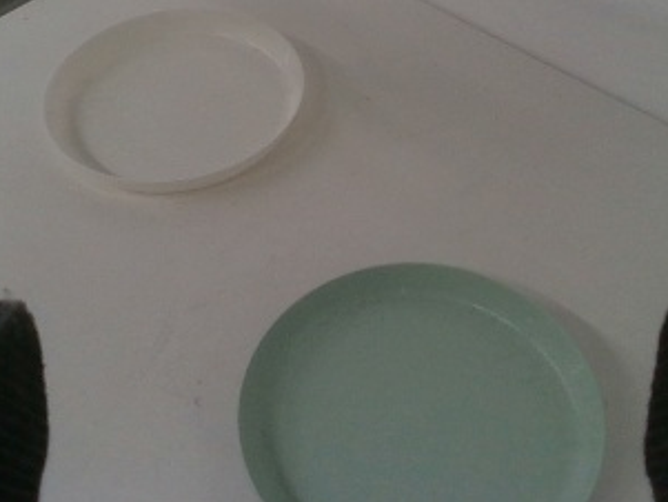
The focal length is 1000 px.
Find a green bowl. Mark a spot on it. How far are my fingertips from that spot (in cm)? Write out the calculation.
Where the fingertips would meet: at (351, 376), depth ≈ 11.9 cm
Green bowl: at (424, 392), depth ≈ 53.6 cm
Ahead = object depth − fingertip depth = 53.6 − 11.9 = 41.7 cm
Right of the fingertips ≈ 6.2 cm
Down from the fingertips ≈ 11.9 cm
Distance = √(ahead² + right² + down²) = √(41.7² + 6.2² + 11.9²) = 43.8 cm
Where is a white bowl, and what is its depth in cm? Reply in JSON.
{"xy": [176, 101], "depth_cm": 71.5}
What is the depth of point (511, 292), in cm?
56.3
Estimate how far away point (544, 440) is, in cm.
51.1
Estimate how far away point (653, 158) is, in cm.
64.9
